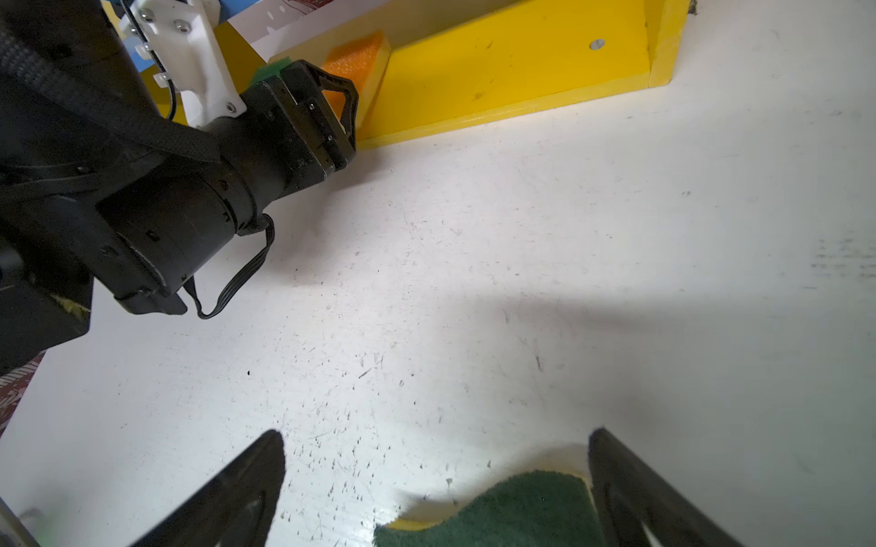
How far forward along the approach axis does the orange-topped sponge seen at column 357, row 61 sit relative to the gripper's fingertips?
about 12.1 in
What vertical jog, in the gripper frame, puts the fingertips in line with the orange-topped sponge seen at column 357, row 61?
4.8 in up
The orange-topped sponge seen at column 357, row 61 — left of the gripper or not? Reply YES or NO.
YES
